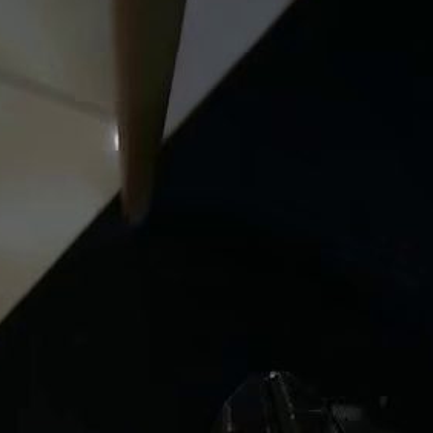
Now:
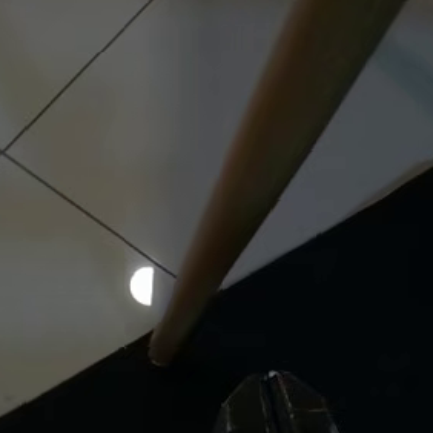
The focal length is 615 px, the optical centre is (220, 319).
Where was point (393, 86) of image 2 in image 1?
out of view
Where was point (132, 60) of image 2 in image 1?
out of view
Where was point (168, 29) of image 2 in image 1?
out of view
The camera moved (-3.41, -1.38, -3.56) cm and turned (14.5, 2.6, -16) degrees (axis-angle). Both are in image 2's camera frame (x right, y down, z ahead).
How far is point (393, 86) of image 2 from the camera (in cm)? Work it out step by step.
Same point in image 1: out of view, so can't triangulate
Depth by eye ~ 80.9 cm
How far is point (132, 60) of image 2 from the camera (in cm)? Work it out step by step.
Same point in image 1: out of view, so can't triangulate
Depth by eye ~ 75.0 cm
